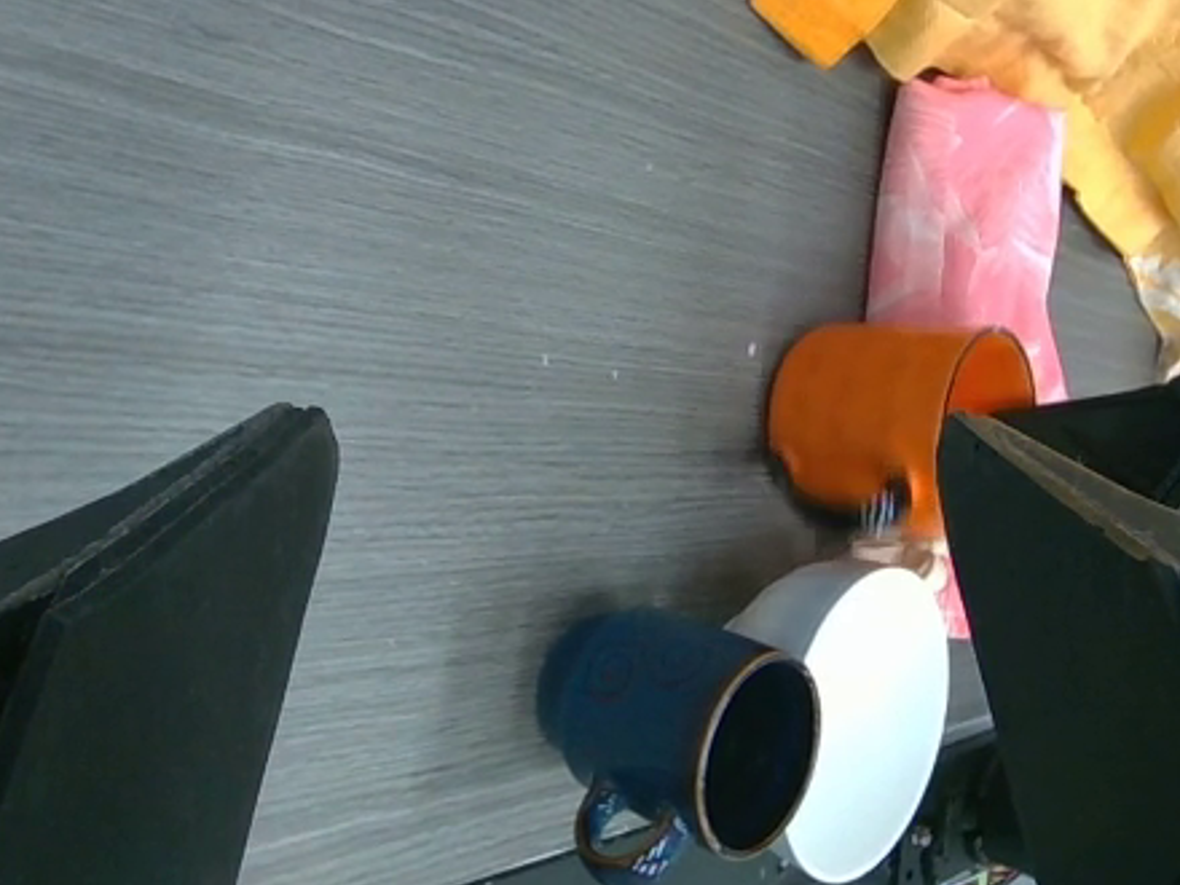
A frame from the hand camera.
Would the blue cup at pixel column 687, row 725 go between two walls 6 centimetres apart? Nope.
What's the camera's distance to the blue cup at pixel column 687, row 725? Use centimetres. 31.5
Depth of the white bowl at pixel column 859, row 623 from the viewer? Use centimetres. 40.0
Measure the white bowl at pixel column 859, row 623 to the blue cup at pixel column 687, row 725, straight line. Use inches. 4.3
